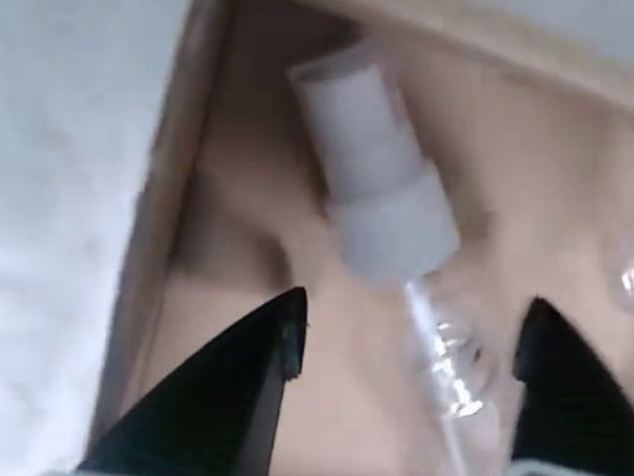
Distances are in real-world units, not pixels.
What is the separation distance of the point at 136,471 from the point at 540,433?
0.063 m

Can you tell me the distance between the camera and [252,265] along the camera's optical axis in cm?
13.3

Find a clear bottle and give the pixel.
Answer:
(456,382)

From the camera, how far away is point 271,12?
0.373ft

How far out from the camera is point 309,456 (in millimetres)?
155

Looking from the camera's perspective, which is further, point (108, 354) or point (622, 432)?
point (108, 354)

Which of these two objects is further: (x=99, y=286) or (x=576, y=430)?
(x=99, y=286)

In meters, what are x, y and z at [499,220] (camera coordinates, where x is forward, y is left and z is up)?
(0.132, -0.044, 0.004)

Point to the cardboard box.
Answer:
(181,178)

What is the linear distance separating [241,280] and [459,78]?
0.067 meters

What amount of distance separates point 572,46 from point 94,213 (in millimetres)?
105

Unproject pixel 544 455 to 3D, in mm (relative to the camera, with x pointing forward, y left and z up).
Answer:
(84, -35, -34)

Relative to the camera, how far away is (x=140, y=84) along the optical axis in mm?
110

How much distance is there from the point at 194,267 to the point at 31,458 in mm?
59

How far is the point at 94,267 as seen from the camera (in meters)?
0.121

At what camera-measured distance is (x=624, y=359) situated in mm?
150

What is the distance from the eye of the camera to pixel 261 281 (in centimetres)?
13.5

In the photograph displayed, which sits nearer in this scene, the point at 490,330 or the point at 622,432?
the point at 622,432

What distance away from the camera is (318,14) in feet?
0.376
